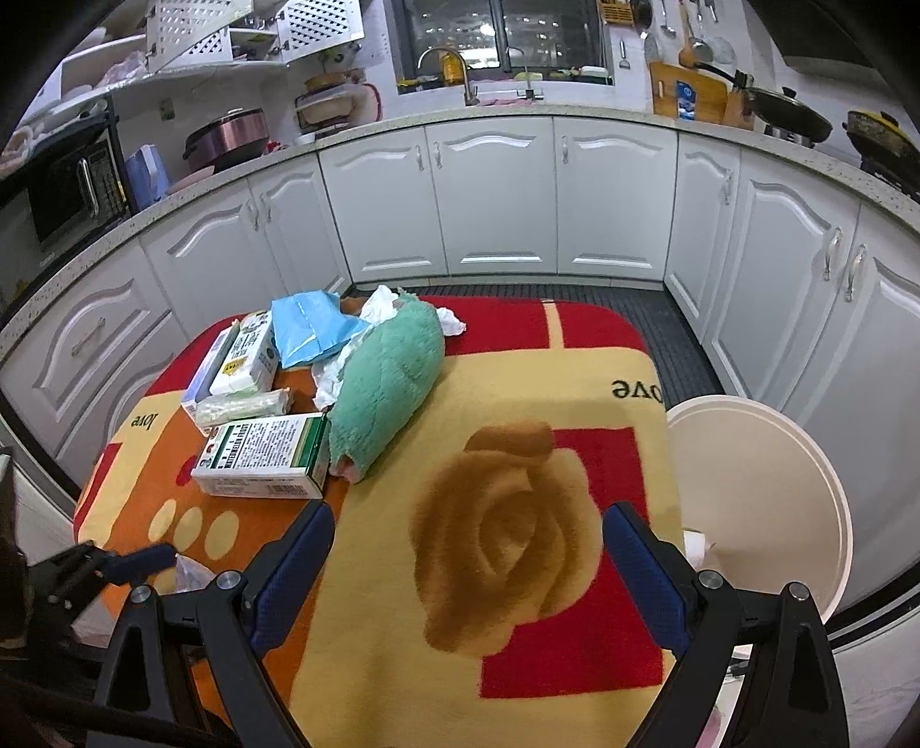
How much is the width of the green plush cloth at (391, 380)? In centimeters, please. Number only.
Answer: 5.6
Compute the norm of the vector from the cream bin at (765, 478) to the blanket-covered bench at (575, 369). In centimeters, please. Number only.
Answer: 30.0
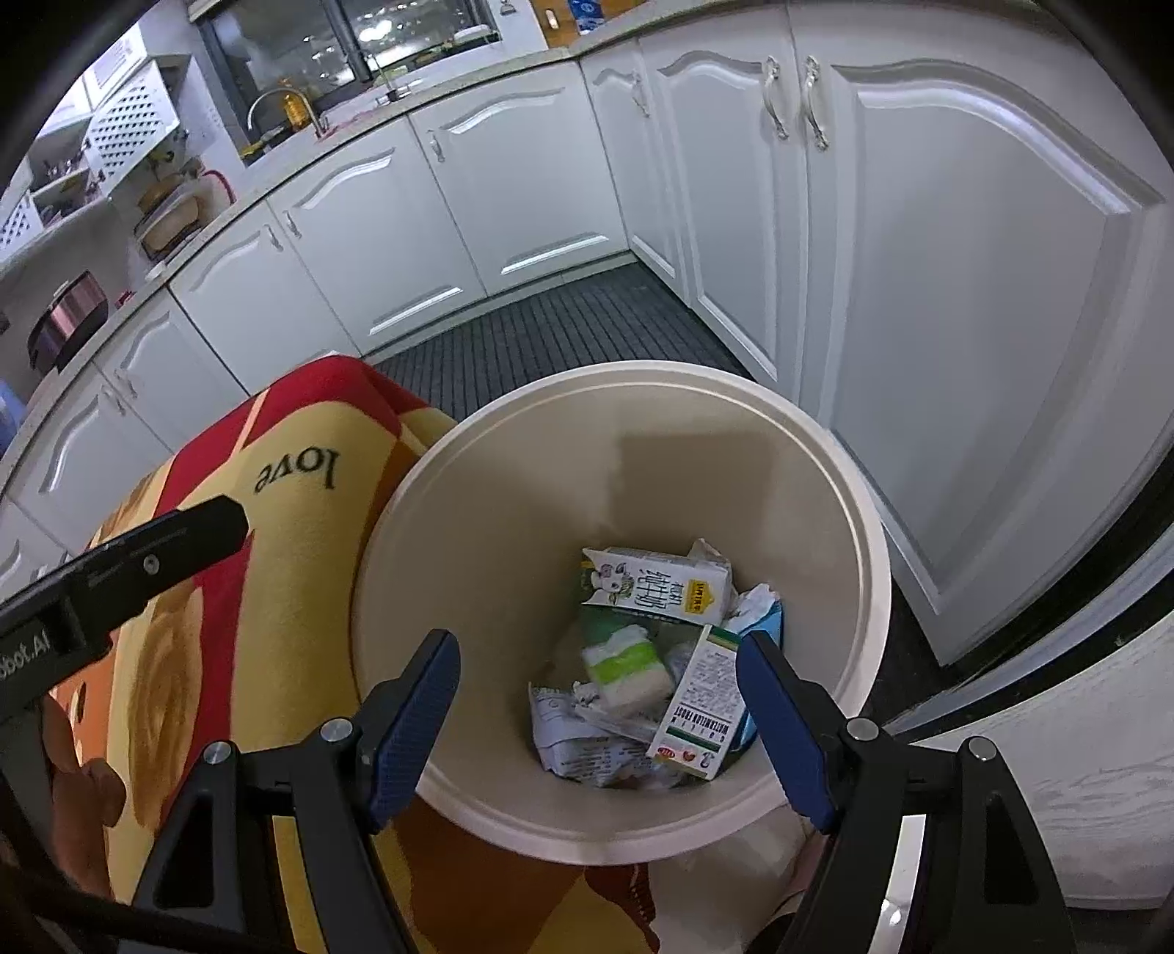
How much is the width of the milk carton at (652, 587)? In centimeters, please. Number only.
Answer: 4.8
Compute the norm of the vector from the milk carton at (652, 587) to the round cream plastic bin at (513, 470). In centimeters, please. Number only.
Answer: 14.1
